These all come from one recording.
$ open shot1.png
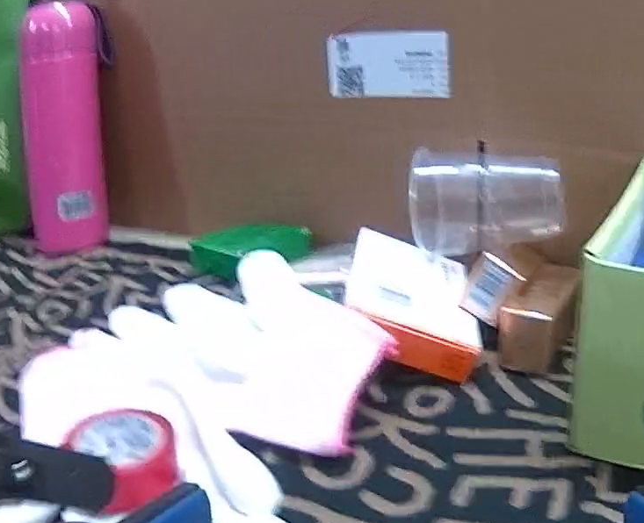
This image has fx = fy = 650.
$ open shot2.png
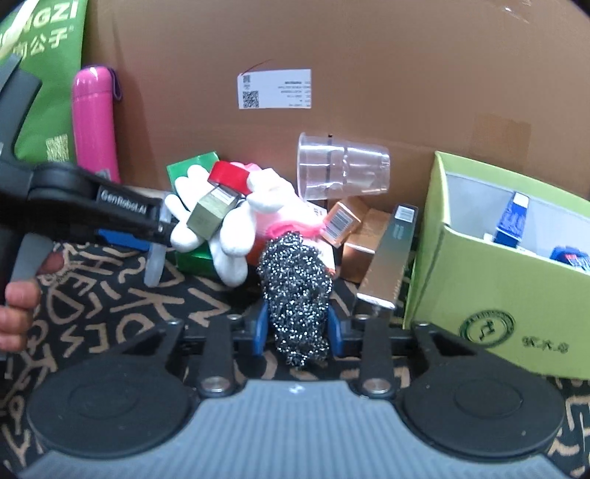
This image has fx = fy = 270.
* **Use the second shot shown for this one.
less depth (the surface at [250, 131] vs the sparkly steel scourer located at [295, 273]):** the sparkly steel scourer located at [295, 273]
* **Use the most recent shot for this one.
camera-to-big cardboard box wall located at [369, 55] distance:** 202 millimetres
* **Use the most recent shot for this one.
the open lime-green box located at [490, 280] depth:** 110 millimetres
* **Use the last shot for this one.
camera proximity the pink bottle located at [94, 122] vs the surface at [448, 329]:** the surface at [448, 329]
